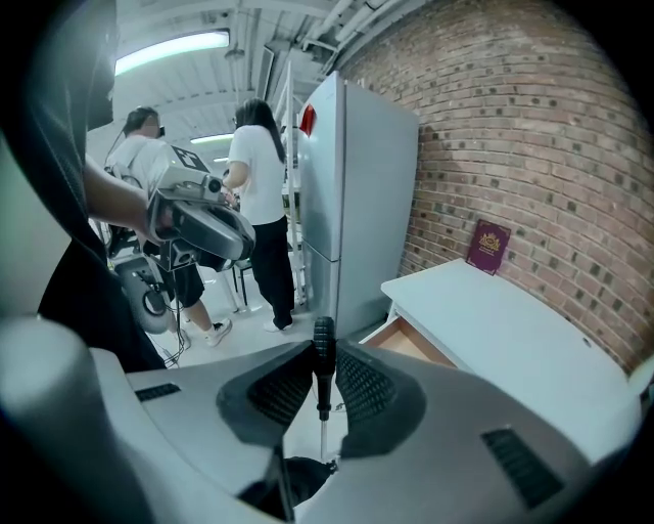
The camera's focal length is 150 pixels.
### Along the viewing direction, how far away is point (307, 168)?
0.815 m.

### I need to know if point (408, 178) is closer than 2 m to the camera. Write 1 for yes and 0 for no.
1

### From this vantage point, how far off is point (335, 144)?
0.537 m.

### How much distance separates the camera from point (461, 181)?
0.599 m.

